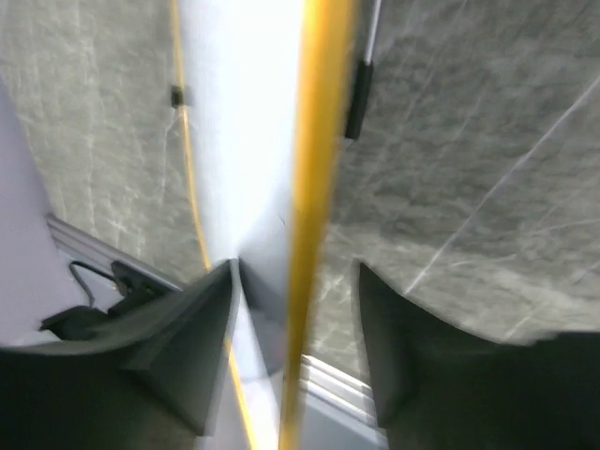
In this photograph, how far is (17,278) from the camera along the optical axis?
0.655 metres

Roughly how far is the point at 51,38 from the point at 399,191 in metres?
0.433

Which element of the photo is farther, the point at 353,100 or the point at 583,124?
the point at 353,100

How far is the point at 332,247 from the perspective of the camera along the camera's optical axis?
0.329 metres

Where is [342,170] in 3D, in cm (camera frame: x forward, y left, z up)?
(28.9, -2.8, 4.1)

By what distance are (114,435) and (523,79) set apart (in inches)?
9.33

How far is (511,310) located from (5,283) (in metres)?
0.777

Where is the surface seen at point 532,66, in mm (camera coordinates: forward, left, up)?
(197, -122, 85)

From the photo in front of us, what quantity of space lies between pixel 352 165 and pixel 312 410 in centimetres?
33.8

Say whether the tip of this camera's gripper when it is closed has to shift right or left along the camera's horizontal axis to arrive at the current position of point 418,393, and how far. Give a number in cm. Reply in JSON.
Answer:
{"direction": "right", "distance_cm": 2.5}

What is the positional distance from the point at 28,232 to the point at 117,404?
29.31 inches

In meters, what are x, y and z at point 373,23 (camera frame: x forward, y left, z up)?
(0.230, -0.042, 0.125)

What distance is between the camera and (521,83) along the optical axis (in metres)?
0.203

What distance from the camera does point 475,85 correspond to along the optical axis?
215 millimetres

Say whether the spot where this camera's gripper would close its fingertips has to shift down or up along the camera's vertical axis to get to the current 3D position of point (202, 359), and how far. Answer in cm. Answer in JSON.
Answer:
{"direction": "down", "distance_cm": 2.2}

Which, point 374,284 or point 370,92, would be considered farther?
point 370,92

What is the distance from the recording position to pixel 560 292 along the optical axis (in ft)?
0.791

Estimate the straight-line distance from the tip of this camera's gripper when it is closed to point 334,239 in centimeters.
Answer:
17.7

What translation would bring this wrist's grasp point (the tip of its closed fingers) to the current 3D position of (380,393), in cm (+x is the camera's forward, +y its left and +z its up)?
(-4.7, -2.6, -2.9)

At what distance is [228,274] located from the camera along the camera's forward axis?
5.45 inches

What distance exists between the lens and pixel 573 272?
0.760 feet

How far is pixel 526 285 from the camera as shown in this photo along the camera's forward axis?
0.823 feet

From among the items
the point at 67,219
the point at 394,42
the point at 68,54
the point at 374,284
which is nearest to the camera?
the point at 374,284

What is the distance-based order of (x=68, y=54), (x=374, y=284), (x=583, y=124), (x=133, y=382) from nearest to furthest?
(x=133, y=382) < (x=374, y=284) < (x=583, y=124) < (x=68, y=54)

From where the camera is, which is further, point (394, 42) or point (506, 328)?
point (506, 328)

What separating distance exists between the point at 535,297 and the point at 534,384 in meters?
0.255

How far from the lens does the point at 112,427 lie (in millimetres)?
64
